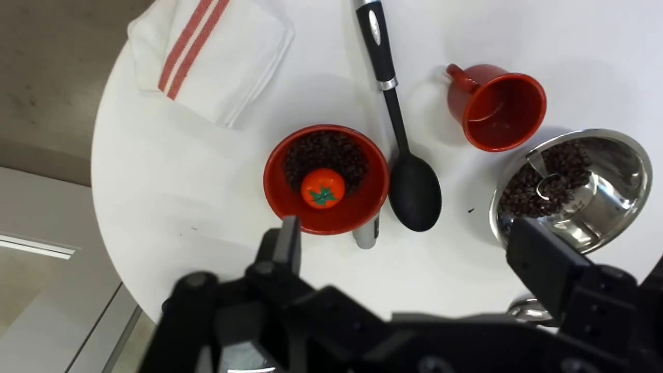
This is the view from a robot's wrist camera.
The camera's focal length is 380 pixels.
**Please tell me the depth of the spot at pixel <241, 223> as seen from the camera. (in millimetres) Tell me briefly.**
The distance between the lens and the spot at pixel <241, 223> is 599 millimetres.

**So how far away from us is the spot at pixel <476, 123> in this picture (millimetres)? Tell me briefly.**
In camera coordinates, the spot at pixel <476, 123> has a depth of 475 millimetres.

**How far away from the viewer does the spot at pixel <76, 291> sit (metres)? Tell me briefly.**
The camera is separated from the spot at pixel <76, 291> by 1.215 metres.

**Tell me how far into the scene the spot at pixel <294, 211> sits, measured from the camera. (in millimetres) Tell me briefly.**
The spot at pixel <294, 211> sits 531 millimetres from the camera.

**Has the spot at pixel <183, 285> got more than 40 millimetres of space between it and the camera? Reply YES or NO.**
YES

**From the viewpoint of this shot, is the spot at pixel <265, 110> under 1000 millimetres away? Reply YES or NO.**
YES

